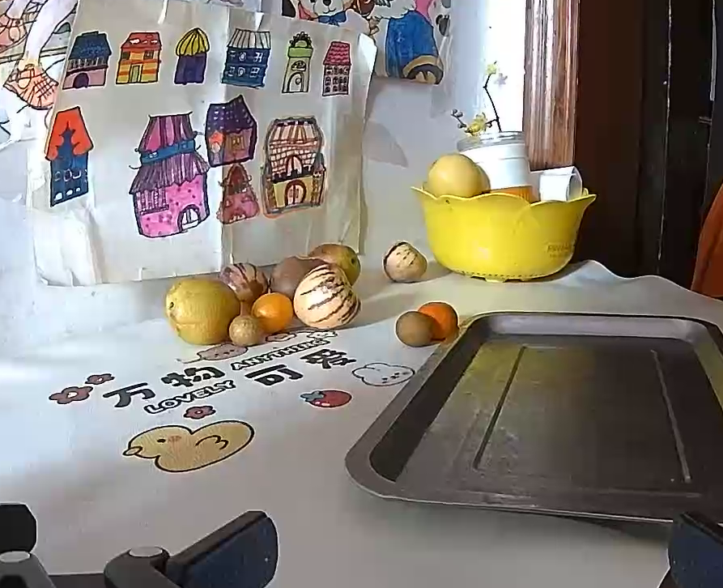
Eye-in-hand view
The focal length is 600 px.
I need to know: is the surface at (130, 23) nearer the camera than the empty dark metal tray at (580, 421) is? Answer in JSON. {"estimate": false}
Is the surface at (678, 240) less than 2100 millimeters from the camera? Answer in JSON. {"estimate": true}
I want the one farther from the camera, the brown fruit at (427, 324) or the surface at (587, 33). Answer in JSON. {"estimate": "surface at (587, 33)"}
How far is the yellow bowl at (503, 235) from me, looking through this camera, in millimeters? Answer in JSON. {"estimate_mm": 628}
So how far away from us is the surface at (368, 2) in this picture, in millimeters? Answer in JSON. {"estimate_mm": 661}
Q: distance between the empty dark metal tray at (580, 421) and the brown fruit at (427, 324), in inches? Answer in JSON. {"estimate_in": 6.5}
